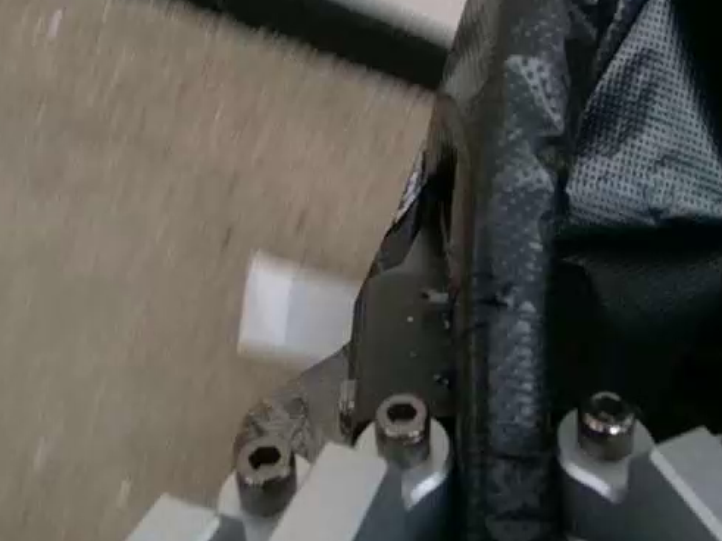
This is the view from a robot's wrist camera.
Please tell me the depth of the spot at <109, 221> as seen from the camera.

Roughly 490 mm.

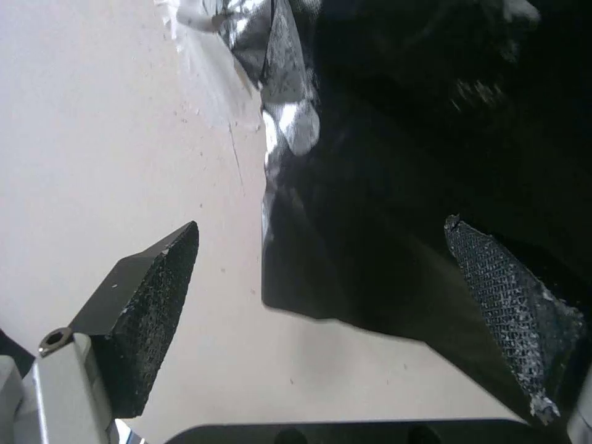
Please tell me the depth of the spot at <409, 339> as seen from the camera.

Roughly 273 mm.

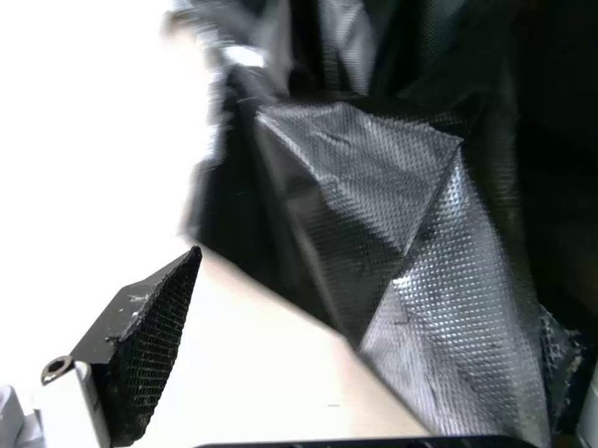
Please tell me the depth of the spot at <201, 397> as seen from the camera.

Roughly 241 mm.

